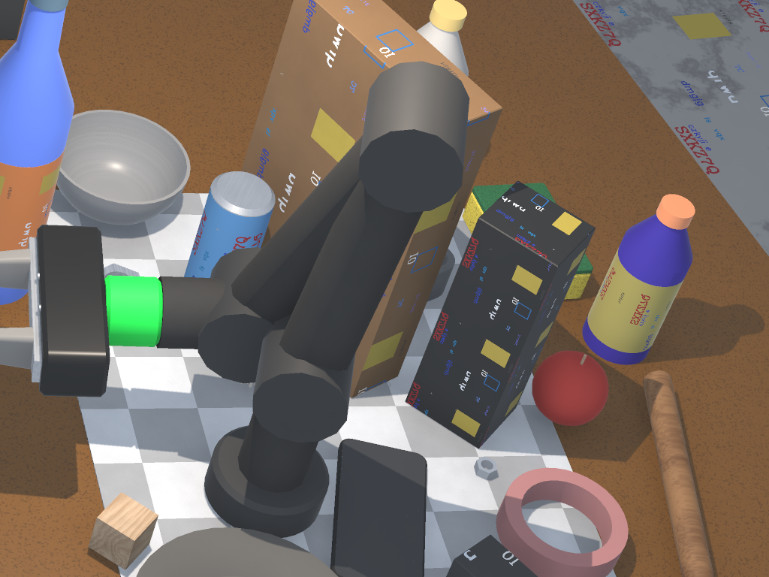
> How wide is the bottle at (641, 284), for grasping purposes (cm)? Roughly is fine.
Just about 6 centimetres.
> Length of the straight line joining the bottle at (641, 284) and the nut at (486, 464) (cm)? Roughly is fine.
Close to 22 centimetres.
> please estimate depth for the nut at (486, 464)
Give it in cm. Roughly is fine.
Maybe 198 centimetres.
